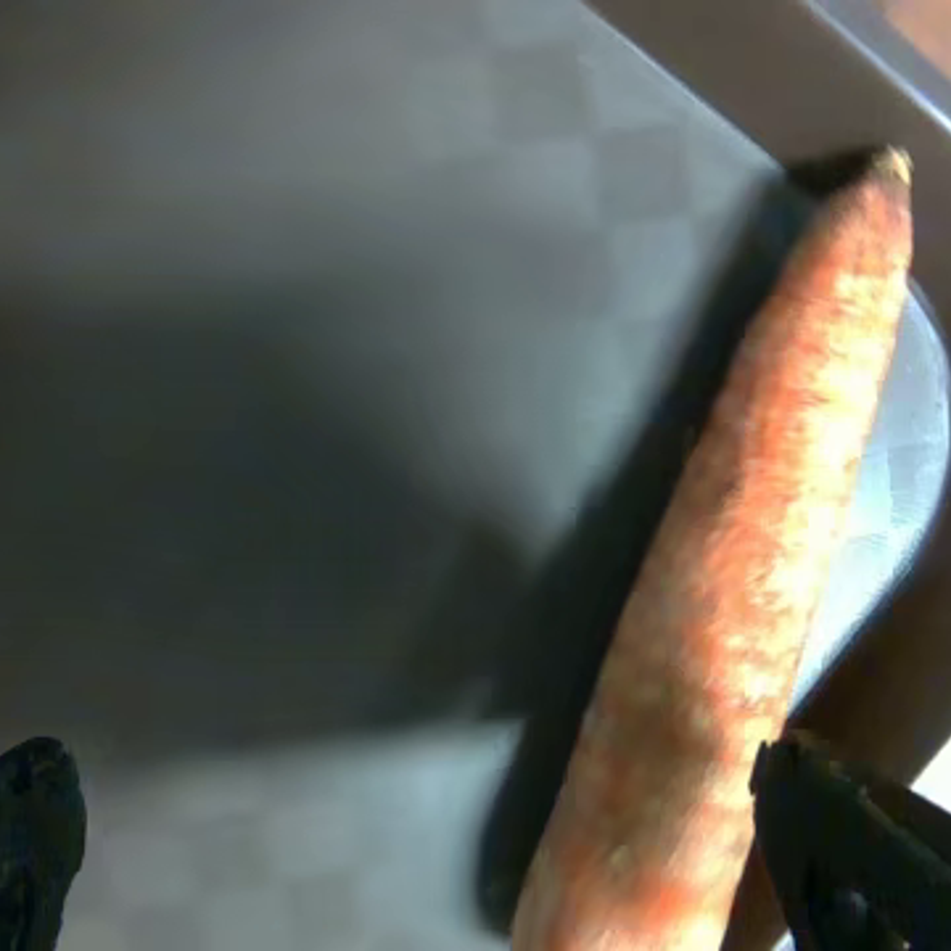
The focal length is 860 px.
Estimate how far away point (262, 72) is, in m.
0.11
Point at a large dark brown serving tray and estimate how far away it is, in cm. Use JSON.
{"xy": [151, 331], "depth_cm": 11.8}
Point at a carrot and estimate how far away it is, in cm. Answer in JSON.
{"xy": [637, 859], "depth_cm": 10.7}
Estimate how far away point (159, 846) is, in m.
0.13
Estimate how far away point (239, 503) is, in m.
0.12
